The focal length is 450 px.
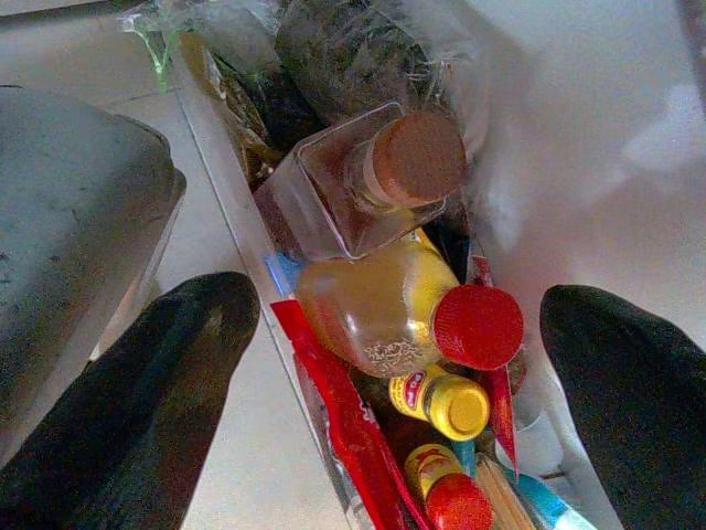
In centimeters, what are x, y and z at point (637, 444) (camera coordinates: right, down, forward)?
(4.6, 3.0, 7.1)

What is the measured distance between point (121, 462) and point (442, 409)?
0.203 m

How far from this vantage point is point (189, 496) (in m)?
0.074

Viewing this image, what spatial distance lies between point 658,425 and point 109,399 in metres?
0.079

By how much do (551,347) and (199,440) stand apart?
0.075 meters

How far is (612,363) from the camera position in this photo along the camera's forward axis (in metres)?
0.077

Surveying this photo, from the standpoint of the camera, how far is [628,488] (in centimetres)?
7.3

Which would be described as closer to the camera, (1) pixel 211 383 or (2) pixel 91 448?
(2) pixel 91 448

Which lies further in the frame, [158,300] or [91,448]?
[158,300]

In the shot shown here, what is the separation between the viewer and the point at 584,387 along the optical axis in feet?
0.279

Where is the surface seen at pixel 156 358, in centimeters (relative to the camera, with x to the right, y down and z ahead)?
(-2.9, 1.5, 6.5)

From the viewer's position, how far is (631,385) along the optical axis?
2.82 inches

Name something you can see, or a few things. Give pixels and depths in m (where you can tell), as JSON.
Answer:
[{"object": "door bin", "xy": [242, 236]}, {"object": "small yellow-capped bottle", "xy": [447, 403], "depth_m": 0.234}, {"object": "cork-stoppered square bottle", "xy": [354, 182]}]

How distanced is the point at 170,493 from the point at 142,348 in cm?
2.2

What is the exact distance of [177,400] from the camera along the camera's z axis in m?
0.065

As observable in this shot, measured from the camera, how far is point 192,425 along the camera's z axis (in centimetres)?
7.1

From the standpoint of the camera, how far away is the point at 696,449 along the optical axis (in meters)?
0.060
